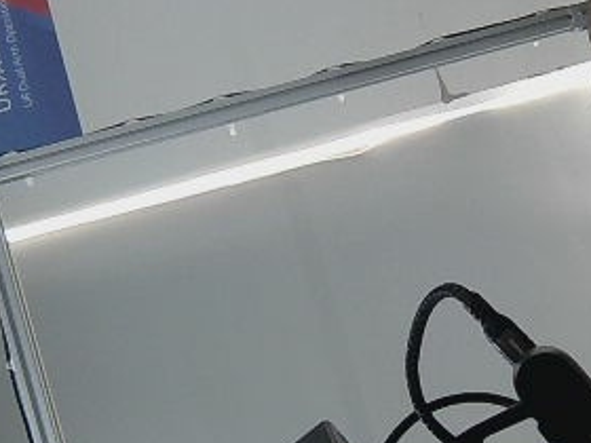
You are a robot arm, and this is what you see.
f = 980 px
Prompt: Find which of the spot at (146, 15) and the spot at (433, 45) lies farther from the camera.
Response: the spot at (146, 15)

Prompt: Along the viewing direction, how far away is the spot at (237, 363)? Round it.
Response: 2.5 metres

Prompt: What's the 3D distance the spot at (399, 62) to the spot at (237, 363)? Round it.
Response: 1.2 metres

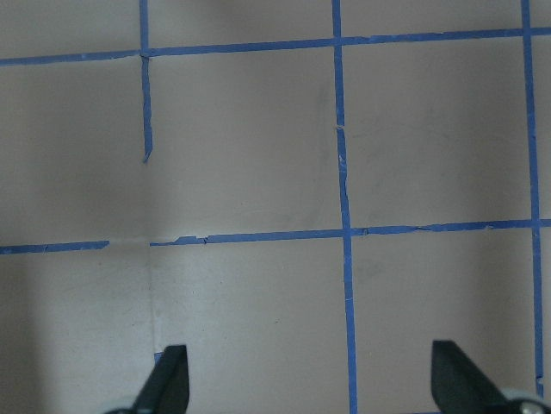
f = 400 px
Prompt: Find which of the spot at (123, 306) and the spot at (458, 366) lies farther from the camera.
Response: the spot at (123, 306)

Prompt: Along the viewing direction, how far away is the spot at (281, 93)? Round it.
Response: 0.5 metres

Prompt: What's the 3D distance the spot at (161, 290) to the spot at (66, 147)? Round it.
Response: 0.2 metres

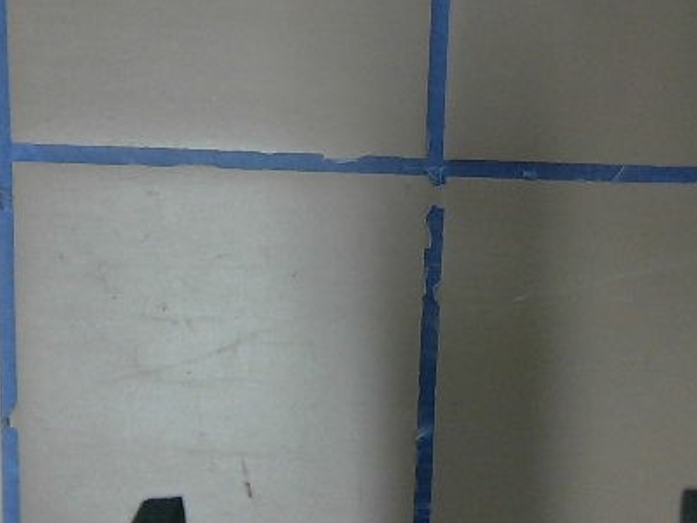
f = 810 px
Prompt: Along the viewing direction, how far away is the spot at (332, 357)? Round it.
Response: 0.5 metres

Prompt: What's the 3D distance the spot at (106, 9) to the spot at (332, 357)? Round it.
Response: 0.2 metres

